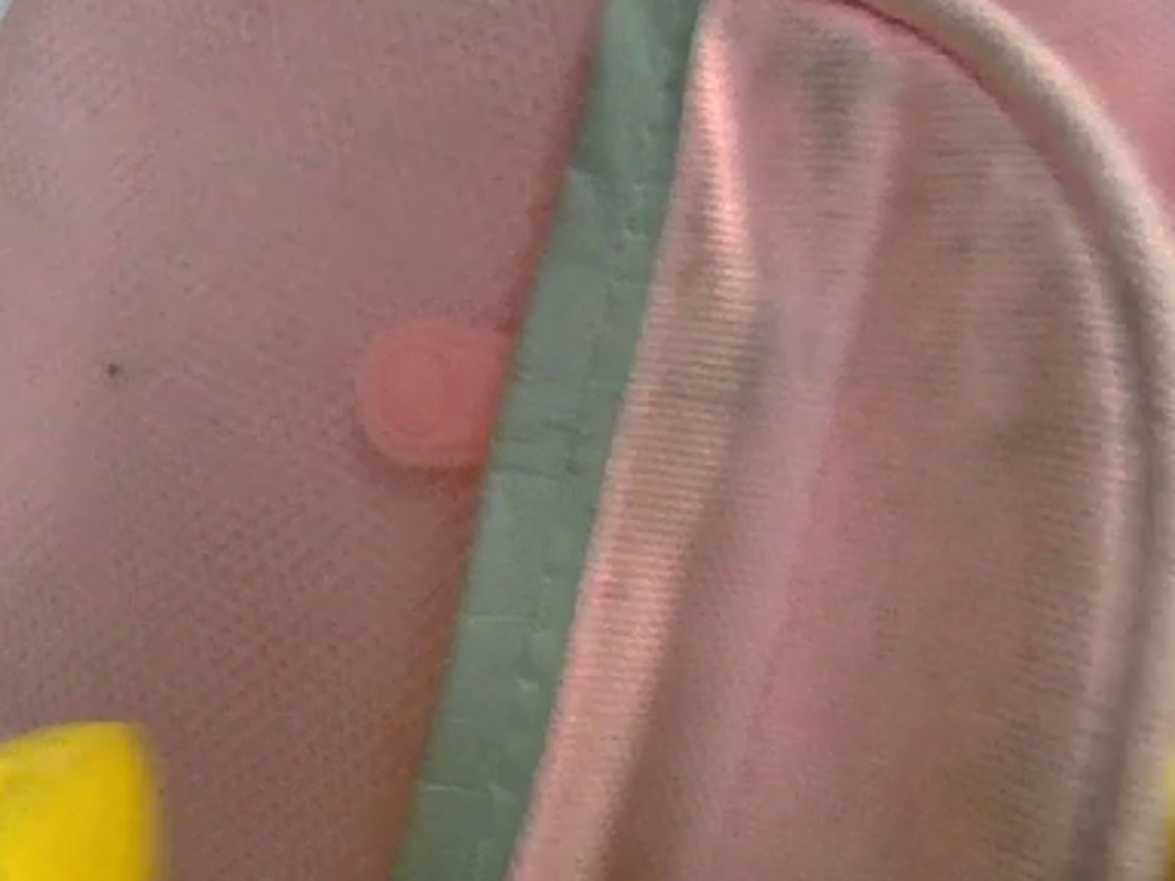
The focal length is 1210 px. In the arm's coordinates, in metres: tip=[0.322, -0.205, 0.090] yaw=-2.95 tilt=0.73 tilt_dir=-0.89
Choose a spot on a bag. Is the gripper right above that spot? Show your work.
Bag: pixel (846, 380)
Where the gripper would land: (612, 796)
Error right in the image ≈ 0.019 m
Error up in the image ≈ 0.031 m
Image right, in the arm's axes = (cos(yaw), sin(yaw)) = (cos(-2.95), sin(-2.95)) = (-0.982, -0.190)
Image up, in the arm's axes = (-sin(yaw), cos(yaw)) = (0.190, -0.982)
Move = error right · image right + error up · image up = 0.019 · (-0.982, -0.190) + 0.031 · (0.190, -0.982) = (-0.013, -0.034) m
Target = tip + move = (0.322, -0.205) + (-0.013, -0.034) = (0.309, -0.239) m
Distance to move = √((-0.013)² + (-0.034)²) = 0.036 m
Lined up (within 0.02 m)? 0.036 ≥ 0.02, so no
